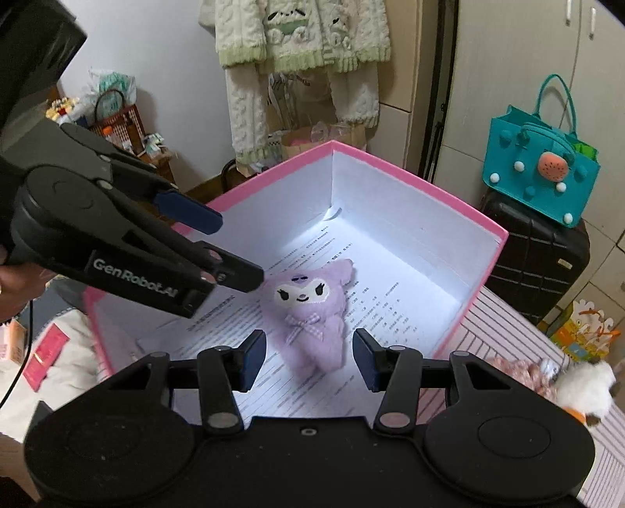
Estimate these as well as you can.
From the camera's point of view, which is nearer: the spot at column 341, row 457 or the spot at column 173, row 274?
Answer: spot at column 341, row 457
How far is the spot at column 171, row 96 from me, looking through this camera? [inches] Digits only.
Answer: 41.4
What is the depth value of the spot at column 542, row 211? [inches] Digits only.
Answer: 21.7
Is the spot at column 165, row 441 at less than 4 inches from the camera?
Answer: yep
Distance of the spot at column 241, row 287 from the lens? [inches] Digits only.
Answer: 6.6
